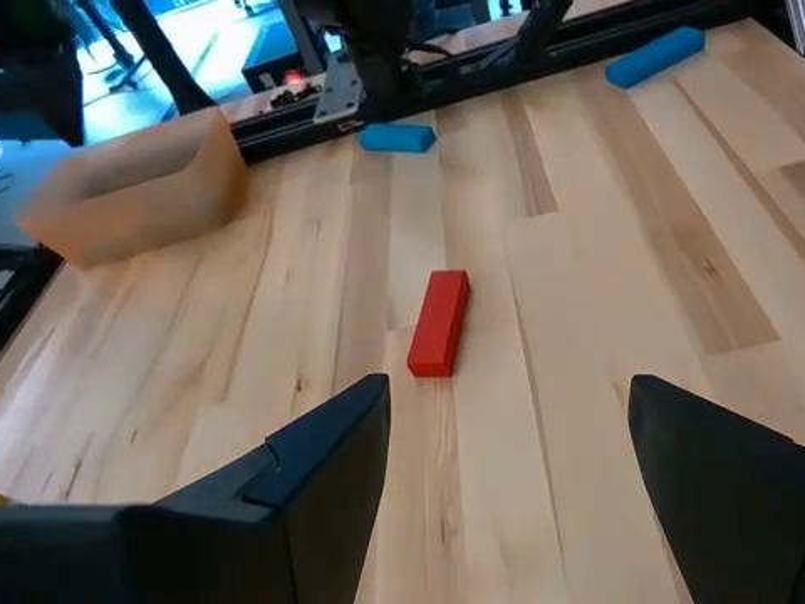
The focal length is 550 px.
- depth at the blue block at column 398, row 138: 508 millimeters.
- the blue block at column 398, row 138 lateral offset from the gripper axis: 74 millimeters left.
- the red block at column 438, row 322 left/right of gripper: Left.
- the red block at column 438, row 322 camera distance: 331 millimeters.
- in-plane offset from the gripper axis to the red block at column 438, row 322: 27 millimeters left, then 66 millimeters down.
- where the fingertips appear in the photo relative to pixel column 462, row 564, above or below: Above.
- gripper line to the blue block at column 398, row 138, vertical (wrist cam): 30 millimeters up.
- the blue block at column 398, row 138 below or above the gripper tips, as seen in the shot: Above.
